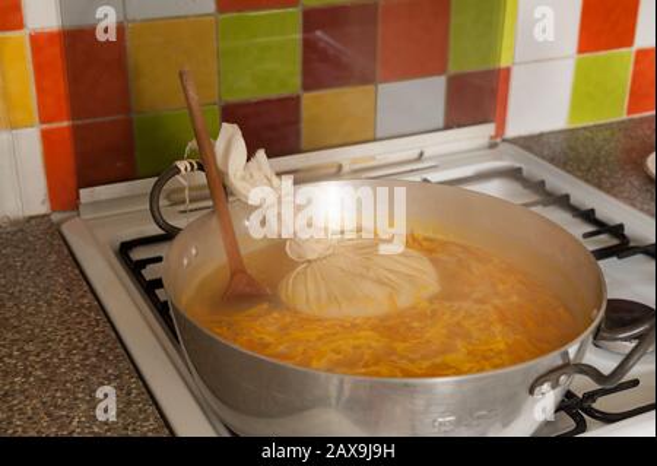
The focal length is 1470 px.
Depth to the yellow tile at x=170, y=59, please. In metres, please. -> 1.672
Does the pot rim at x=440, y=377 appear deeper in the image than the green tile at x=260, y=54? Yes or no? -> No.
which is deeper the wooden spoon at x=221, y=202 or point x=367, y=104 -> point x=367, y=104
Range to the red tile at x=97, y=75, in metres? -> 1.667
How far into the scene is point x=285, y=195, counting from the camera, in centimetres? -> 152.5
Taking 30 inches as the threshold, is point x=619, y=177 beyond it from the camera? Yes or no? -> Yes.
